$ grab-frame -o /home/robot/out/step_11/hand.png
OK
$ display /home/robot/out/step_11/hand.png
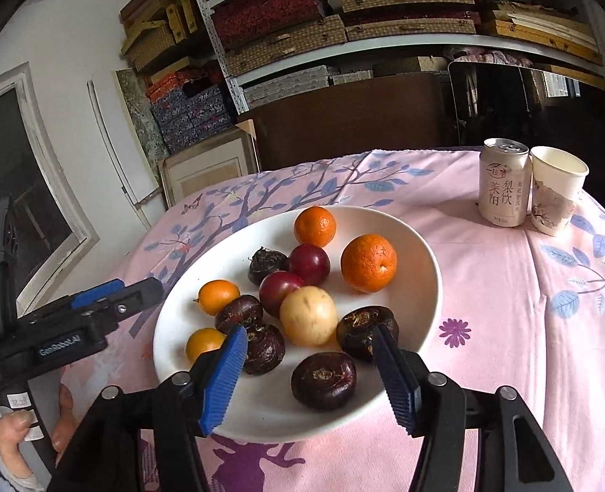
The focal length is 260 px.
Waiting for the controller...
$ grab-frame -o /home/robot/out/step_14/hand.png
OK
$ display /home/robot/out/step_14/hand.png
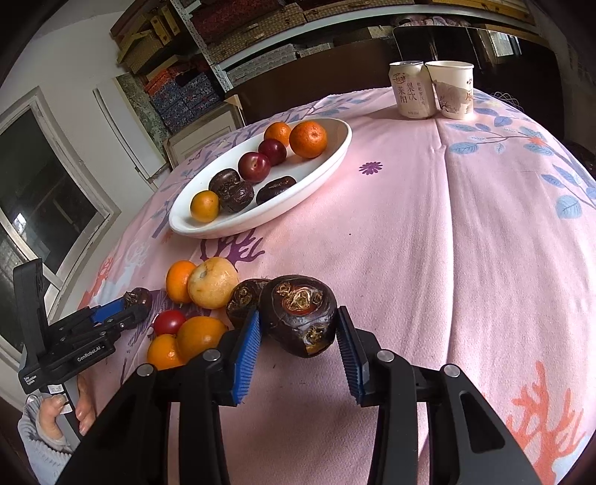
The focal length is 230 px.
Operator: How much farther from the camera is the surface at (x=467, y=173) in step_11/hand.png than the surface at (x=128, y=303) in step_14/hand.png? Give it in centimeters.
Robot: 13.0cm
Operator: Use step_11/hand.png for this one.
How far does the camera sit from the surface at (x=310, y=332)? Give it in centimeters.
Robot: 16.6cm
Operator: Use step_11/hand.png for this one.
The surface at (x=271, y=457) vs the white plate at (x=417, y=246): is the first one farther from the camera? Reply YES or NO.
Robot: NO
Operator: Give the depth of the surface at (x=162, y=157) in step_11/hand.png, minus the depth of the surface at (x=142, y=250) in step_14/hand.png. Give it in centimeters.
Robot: 102.6cm
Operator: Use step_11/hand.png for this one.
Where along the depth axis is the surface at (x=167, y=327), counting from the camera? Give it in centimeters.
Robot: 21.5cm
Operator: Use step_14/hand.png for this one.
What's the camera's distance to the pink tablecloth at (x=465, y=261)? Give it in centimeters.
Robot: 11.7cm
